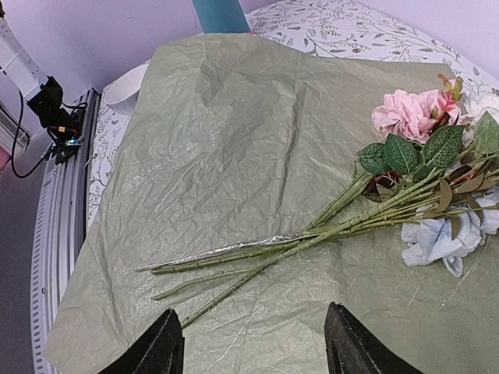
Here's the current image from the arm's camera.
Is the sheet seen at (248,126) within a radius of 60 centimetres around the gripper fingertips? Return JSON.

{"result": true}

